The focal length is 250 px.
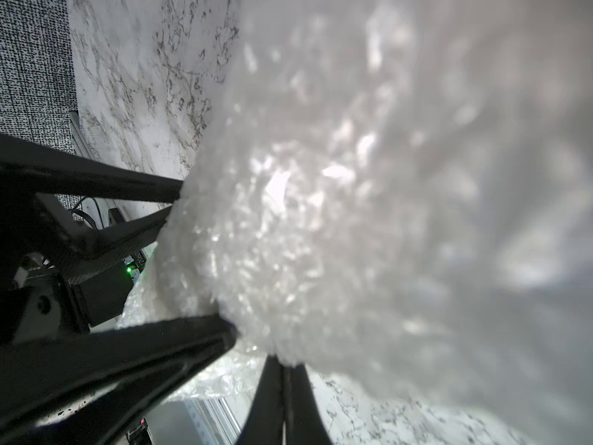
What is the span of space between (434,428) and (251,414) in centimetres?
8.6

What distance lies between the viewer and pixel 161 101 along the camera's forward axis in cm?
19.2

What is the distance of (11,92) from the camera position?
34.6cm

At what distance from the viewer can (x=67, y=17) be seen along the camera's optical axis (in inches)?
12.93

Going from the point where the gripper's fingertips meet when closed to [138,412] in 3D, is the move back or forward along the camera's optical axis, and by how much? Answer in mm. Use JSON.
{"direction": "back", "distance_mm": 25}

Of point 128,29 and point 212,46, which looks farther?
point 128,29

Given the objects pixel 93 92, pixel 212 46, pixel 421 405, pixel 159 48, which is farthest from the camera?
pixel 93 92

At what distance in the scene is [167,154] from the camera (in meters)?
0.206

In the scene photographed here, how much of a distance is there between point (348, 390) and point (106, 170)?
0.147 meters

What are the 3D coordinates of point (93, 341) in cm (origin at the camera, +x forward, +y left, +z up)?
(6.2, 5.2, -2.8)

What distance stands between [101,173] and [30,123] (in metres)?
0.485

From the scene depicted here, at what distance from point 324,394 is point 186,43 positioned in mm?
216

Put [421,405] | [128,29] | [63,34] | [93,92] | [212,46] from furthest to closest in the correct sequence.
[63,34], [93,92], [128,29], [212,46], [421,405]

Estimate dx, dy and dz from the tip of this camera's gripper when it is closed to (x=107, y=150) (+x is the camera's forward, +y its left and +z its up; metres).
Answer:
(0.226, 0.252, 0.139)

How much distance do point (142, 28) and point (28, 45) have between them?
30.2cm

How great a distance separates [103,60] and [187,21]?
182 mm

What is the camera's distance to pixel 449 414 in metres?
0.100

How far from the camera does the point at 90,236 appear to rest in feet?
0.339

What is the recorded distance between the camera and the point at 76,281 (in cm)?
10.9

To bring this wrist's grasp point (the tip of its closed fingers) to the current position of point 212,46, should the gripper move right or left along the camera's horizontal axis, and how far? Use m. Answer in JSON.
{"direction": "left", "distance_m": 0.045}

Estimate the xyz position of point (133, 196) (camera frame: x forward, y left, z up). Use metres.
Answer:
(0.106, 0.072, 0.011)

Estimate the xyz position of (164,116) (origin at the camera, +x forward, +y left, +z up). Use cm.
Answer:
(19.5, 10.8, 8.0)

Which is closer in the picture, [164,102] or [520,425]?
[520,425]

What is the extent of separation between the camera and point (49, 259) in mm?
98

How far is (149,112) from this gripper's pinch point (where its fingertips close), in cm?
21.9

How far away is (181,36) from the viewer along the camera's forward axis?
0.513 ft

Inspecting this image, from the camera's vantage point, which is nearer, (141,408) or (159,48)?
(141,408)
